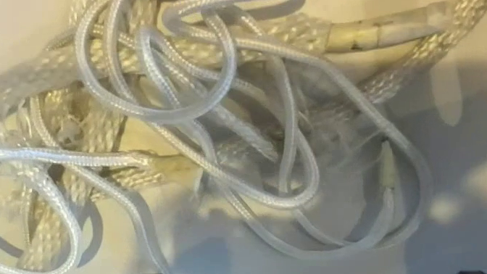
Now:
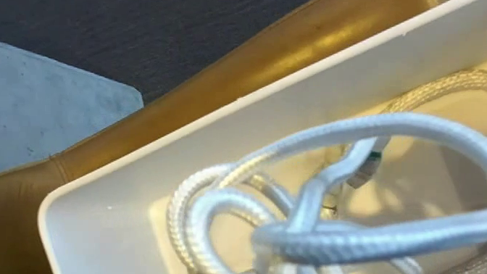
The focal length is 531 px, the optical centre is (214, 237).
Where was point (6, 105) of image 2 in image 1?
out of view
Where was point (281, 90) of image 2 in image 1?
out of view
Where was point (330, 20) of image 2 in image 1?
out of view
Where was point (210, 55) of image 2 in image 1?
out of view
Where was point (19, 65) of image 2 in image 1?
out of view
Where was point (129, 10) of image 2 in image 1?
out of view
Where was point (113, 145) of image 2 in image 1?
out of view
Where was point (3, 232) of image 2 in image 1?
out of view
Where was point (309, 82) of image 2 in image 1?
out of view
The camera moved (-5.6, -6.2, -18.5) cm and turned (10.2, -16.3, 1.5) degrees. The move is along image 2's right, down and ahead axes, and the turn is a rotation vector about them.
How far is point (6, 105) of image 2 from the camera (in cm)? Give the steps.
Match in image 1: out of view, so can't triangulate
Depth ≈ 80.3 cm
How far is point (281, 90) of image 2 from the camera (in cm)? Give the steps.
Match in image 1: out of view, so can't triangulate
Depth ≈ 32.5 cm
